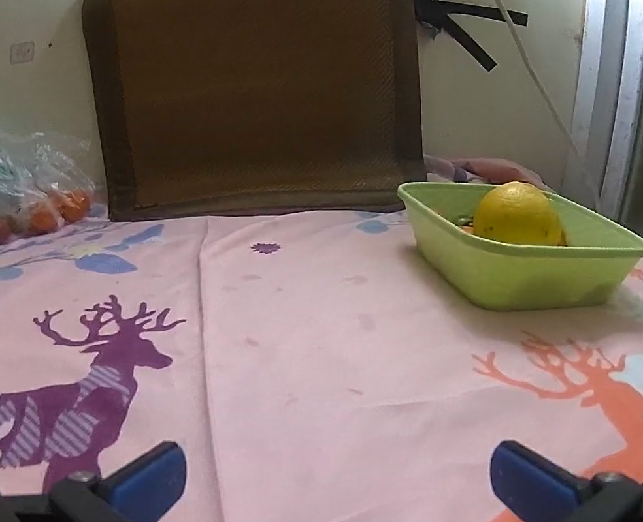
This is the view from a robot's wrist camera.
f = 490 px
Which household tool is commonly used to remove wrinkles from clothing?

An iron

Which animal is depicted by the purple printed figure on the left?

A deer with antlers

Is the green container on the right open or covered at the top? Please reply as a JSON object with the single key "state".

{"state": "open"}

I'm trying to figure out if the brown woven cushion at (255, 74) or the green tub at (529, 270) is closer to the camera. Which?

green tub

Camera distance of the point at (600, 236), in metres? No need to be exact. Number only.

0.38

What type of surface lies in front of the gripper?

A pink patterned cloth

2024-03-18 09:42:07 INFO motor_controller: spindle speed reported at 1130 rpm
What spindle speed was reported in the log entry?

The reported spindle speed was 1130 rpm.

